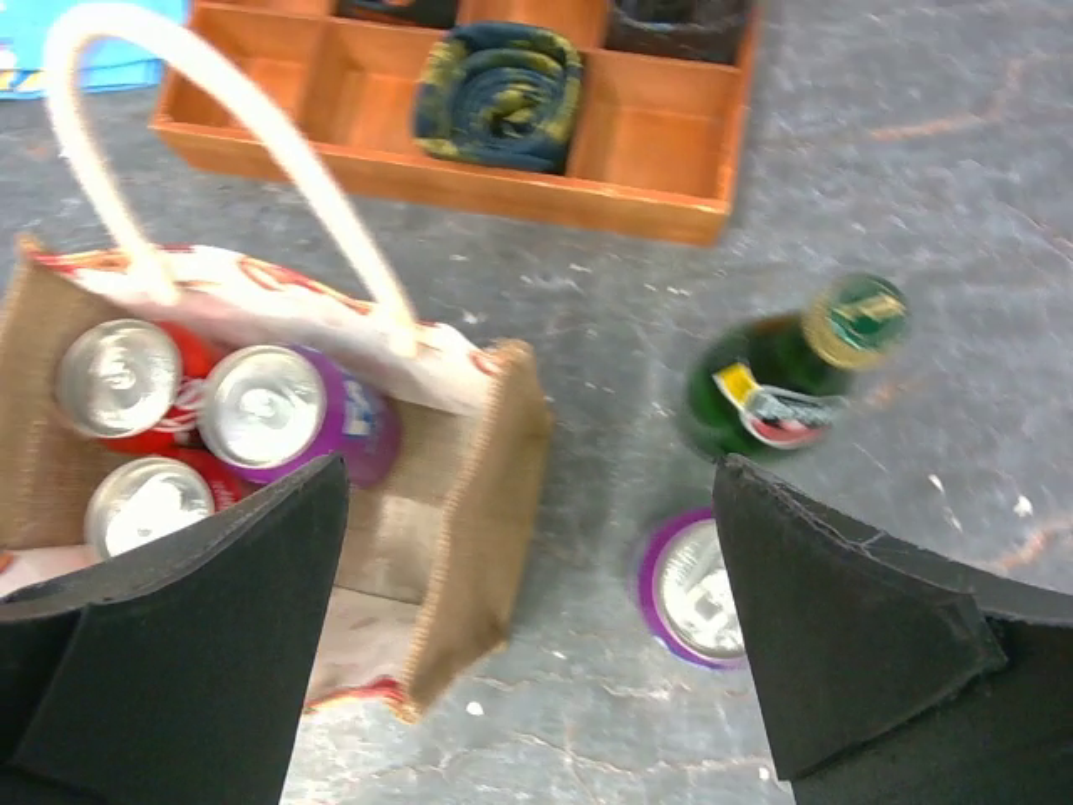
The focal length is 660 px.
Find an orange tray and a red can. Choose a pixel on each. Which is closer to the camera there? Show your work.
Orange tray: pixel (661, 124), depth ≈ 41.4 cm
Red can: pixel (131, 376), depth ≈ 28.5 cm
Comparison: 28.5 < 41.4
Closer to the camera: red can
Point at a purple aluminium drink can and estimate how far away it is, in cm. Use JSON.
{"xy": [285, 406], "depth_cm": 28.0}
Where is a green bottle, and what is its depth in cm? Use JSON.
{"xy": [768, 386], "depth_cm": 25.1}
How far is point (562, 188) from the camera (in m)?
0.363
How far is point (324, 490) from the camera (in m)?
0.134
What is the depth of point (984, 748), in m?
0.064
